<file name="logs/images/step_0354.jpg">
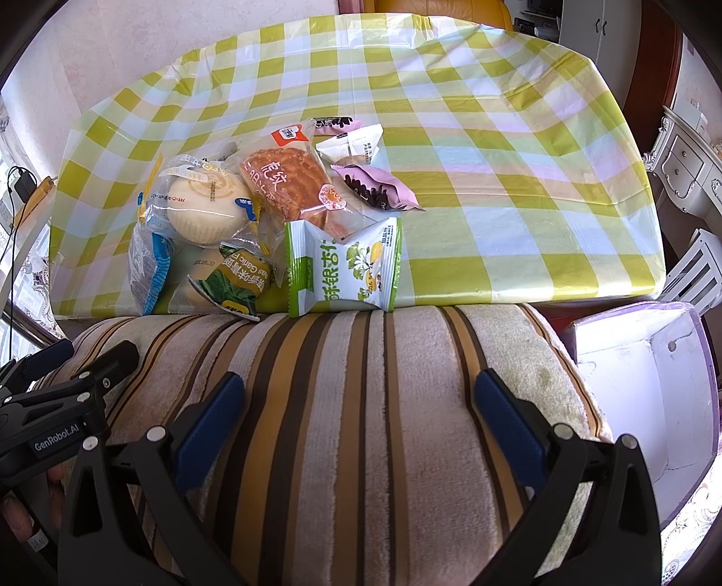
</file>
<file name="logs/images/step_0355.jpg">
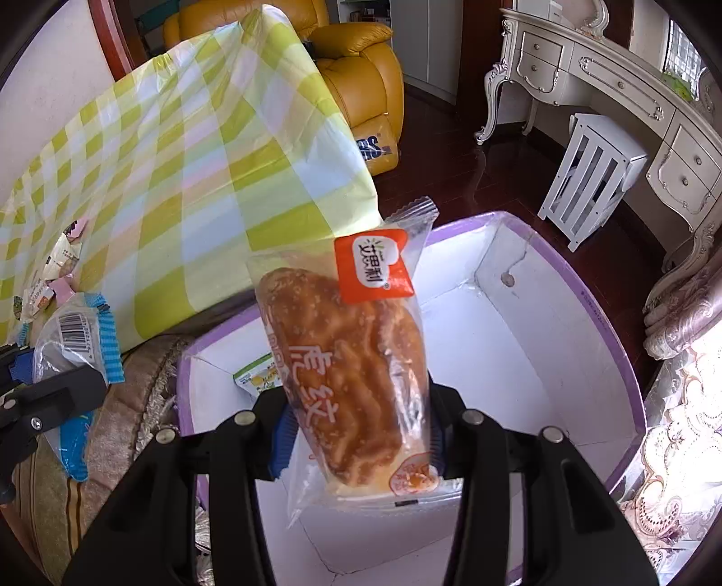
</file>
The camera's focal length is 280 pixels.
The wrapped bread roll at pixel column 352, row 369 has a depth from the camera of 8 cm.
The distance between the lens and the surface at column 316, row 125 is 20 cm.
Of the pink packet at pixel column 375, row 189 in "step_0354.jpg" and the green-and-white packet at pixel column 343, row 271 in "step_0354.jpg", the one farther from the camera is the pink packet.
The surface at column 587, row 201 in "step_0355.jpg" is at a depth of 69 cm.
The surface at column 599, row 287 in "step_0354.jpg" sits 18 cm from the camera.
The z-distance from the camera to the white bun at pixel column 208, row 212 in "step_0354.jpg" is 16 cm.
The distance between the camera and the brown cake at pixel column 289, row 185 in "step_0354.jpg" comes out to 17 cm.
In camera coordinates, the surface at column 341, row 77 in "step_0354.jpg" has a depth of 41 cm.
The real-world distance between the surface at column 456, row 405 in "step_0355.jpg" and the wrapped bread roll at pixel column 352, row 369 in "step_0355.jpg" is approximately 4 cm.
